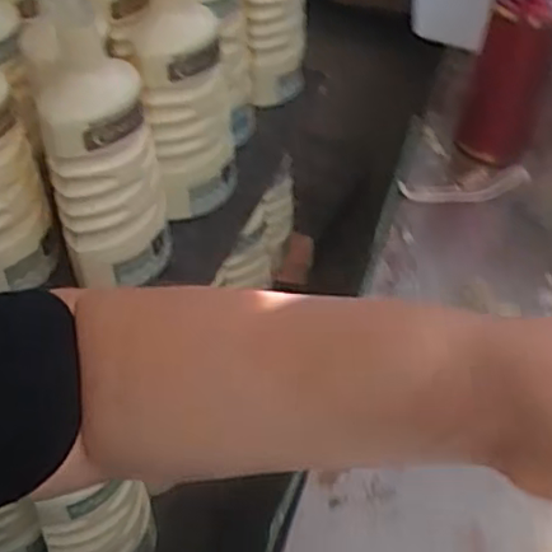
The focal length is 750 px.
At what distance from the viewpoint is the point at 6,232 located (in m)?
0.586

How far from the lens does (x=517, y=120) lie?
933mm

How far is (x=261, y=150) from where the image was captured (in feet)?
2.684

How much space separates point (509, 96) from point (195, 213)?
47.2cm

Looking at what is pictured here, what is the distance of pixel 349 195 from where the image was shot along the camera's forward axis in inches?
68.34

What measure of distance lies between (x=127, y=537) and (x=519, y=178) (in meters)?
0.523

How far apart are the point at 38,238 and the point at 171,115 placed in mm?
148

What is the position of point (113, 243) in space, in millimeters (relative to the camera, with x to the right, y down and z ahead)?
(-126, -25, 589)

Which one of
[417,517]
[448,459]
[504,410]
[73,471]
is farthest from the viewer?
[417,517]

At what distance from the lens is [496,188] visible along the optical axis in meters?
0.785

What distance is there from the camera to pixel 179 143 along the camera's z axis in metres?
0.642

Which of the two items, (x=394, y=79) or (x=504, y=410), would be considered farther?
(x=394, y=79)

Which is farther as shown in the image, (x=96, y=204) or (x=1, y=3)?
(x=1, y=3)

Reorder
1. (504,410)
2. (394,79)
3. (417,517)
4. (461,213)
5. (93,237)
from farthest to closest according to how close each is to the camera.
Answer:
(394,79) > (461,213) > (93,237) > (417,517) > (504,410)

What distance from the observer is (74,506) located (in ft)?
1.982

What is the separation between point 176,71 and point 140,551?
17.64 inches

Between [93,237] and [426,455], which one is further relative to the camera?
[93,237]

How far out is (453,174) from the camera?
820 millimetres

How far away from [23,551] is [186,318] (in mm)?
502

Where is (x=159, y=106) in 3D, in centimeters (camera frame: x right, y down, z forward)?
(-9.4, -13.8, 61.0)

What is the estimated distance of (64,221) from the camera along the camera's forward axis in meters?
0.575

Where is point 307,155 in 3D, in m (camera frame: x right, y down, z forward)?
(0.071, -0.274, 1.700)

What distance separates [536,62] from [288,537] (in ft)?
2.202
